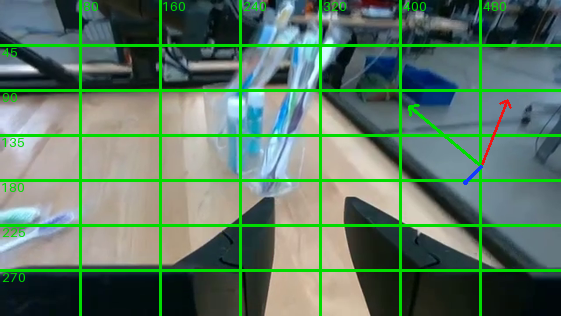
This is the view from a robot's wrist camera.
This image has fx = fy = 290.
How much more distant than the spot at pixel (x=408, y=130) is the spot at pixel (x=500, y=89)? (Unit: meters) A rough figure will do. 1.0 m.
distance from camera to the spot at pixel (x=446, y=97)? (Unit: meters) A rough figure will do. 2.9 m.
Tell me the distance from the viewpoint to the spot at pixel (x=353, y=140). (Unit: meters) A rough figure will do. 0.5 m.
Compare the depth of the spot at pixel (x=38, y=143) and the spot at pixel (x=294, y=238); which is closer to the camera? The spot at pixel (x=294, y=238).
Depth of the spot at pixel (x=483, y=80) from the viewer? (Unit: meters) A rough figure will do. 3.7 m.
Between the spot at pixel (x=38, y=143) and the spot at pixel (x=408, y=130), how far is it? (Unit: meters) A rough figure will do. 2.5 m.
